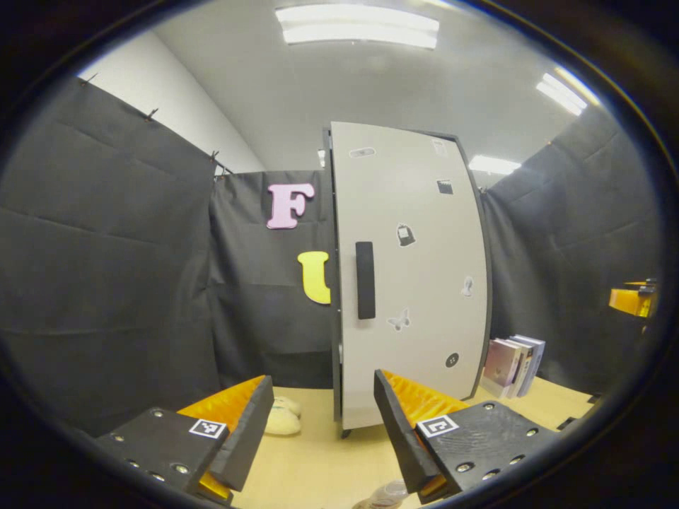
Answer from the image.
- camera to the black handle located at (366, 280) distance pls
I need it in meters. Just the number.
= 0.356
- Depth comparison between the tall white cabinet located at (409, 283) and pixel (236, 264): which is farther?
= pixel (236, 264)
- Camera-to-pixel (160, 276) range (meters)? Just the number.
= 0.799
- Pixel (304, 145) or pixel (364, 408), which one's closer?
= pixel (364, 408)
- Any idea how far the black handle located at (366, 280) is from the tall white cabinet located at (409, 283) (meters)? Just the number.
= 0.082
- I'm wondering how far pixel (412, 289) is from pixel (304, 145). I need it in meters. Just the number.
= 2.752
